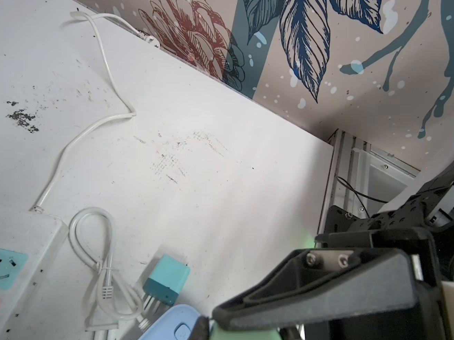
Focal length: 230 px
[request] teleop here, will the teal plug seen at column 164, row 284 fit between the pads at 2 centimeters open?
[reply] No.
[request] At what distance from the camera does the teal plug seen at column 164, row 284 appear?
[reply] 276 millimeters.
